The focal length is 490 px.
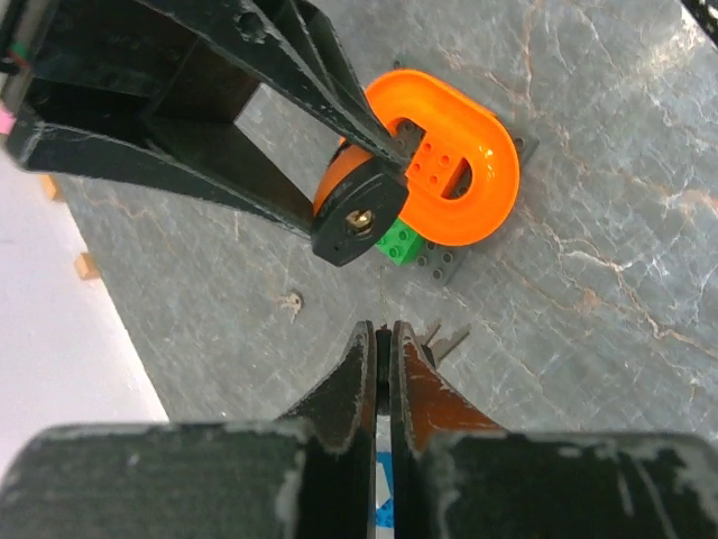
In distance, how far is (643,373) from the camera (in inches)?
11.84

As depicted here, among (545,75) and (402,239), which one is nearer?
(545,75)

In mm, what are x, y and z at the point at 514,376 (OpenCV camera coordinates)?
(116, 80, 355)

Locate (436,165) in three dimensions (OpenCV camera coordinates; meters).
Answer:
(0.054, -0.072, 0.332)

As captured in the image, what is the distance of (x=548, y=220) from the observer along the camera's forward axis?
1.055 ft

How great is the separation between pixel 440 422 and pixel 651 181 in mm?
274

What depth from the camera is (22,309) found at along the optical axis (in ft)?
2.176

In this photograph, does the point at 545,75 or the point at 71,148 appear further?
the point at 545,75

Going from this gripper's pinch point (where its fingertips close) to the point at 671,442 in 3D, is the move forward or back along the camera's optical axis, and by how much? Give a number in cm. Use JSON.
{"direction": "back", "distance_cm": 11.7}

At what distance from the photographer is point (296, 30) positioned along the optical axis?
0.191m

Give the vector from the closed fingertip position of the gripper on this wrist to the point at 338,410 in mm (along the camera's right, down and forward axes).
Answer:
(-12, 5, -66)

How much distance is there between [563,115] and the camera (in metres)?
0.305

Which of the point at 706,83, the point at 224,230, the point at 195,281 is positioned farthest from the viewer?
the point at 195,281

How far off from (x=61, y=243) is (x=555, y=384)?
716mm

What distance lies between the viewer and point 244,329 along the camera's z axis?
1.773ft

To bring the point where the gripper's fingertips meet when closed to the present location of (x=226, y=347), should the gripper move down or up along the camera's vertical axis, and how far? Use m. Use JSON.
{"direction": "down", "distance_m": 0.070}

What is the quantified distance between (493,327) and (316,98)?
9.50 inches

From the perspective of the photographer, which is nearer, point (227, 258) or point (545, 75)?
point (545, 75)

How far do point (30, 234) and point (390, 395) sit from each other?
0.791m

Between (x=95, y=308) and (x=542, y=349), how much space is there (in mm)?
638

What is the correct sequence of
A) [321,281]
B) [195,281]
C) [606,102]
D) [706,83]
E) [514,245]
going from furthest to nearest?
[195,281] → [321,281] → [514,245] → [606,102] → [706,83]

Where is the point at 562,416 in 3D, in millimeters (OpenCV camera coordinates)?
(146, 105, 338)

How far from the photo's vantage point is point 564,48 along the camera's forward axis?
0.976 feet

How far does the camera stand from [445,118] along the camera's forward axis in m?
0.327

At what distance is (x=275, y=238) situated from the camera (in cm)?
48.6

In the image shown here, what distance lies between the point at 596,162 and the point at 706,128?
0.199 ft

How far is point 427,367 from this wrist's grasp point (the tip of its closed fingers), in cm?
4.5
